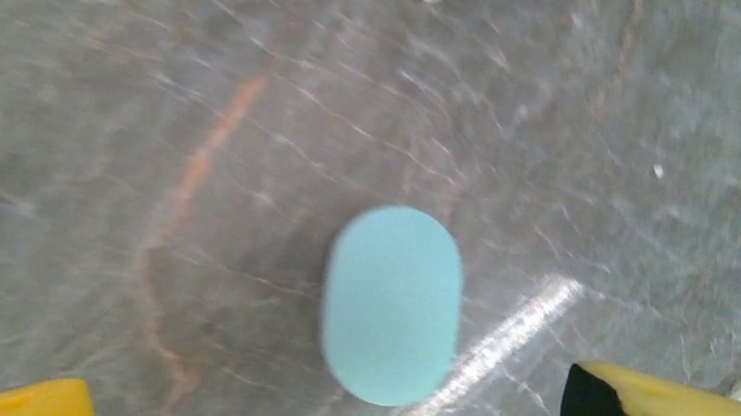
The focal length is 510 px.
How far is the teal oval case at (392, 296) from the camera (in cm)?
15.2
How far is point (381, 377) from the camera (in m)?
0.151
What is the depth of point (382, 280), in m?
0.156
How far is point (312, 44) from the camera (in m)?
0.184
